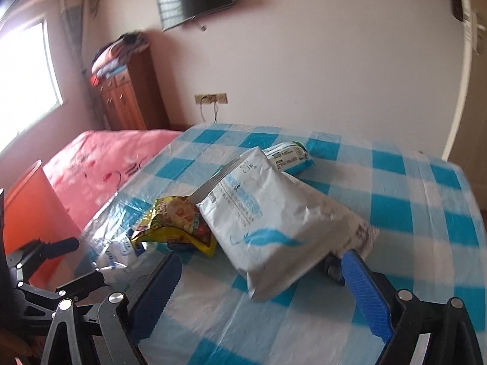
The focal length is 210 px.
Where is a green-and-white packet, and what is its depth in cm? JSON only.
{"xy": [289, 156], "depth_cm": 27.5}
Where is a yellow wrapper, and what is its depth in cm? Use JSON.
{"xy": [174, 226], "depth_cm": 20.0}
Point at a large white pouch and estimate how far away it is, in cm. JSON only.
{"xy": [279, 222], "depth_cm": 16.3}
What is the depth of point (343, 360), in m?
0.119
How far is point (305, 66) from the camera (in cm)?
110.7
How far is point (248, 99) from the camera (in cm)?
144.7
